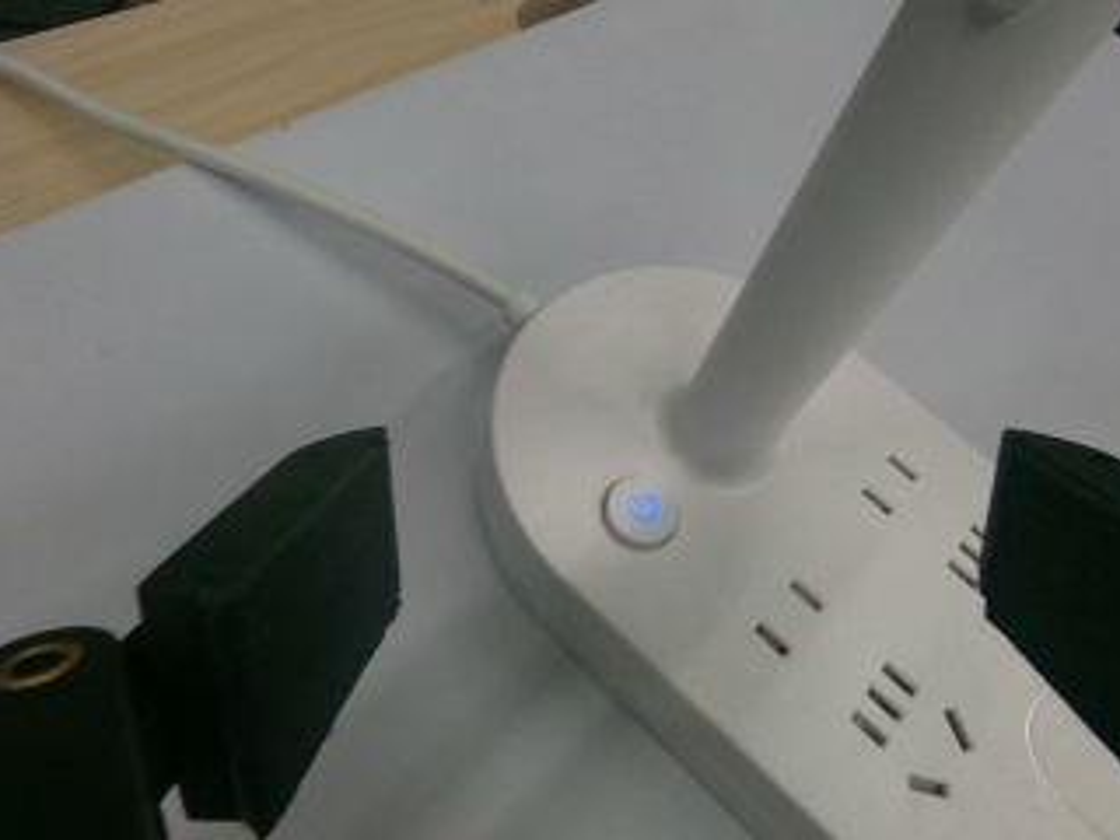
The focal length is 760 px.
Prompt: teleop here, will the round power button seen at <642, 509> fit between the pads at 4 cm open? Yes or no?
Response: yes

